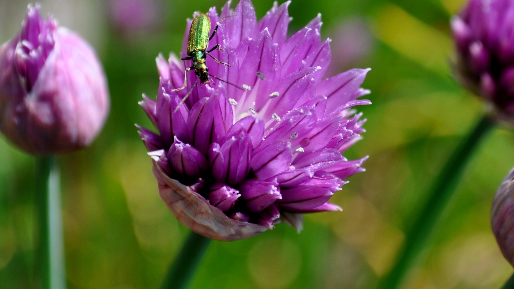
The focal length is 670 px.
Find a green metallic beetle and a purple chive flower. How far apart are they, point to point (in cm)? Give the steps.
Green metallic beetle: pixel (199, 50), depth ≈ 9.6 cm
Purple chive flower: pixel (253, 127), depth ≈ 8.1 cm
Gap in the image plane ≈ 1.4 cm
Depth gap = 9.6 − 8.1 = 1.5 cm
Distance = √(gap in the image plane² + depth gap²) = √(1.4² + 1.5²) = 2.1 cm
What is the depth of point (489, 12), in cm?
12.5
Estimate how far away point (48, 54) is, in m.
0.095
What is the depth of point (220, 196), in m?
0.079
